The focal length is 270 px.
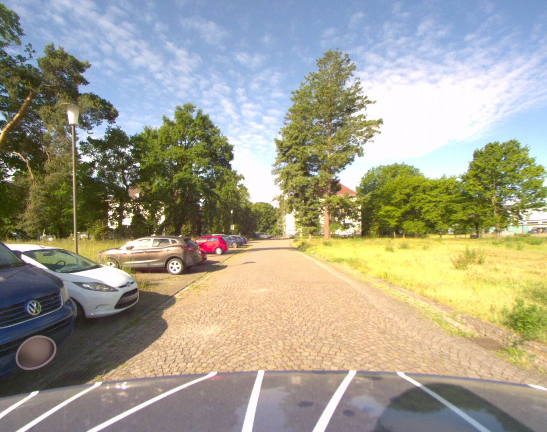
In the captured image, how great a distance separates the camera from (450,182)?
1670 inches

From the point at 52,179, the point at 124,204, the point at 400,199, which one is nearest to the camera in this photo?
the point at 52,179

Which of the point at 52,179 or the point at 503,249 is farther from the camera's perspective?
the point at 52,179

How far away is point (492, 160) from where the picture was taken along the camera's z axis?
103 feet

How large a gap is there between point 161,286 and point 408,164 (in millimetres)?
67468

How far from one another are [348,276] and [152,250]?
8.00 metres

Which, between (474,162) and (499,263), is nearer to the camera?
(499,263)

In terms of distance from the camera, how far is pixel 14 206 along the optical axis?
84.4ft

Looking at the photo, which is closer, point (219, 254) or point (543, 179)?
point (219, 254)

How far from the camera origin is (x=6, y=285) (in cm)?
301

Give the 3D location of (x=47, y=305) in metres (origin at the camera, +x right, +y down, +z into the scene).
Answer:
(-2.71, 1.08, 3.05)

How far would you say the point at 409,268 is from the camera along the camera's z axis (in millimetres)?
11359

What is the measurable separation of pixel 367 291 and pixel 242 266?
277 inches

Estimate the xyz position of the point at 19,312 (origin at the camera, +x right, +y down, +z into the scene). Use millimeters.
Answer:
(-2722, 1033, 2705)

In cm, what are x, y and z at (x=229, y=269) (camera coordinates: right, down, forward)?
(-218, 261, 1286)

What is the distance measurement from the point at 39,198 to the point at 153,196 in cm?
1706

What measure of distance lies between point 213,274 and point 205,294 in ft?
13.7

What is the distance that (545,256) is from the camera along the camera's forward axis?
1573cm

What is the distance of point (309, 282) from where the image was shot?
9.25 m

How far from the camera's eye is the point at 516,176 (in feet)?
97.5

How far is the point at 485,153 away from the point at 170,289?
3961cm

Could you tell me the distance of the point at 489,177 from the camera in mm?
30816

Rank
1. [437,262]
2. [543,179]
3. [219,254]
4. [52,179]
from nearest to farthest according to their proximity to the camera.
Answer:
[437,262]
[219,254]
[52,179]
[543,179]
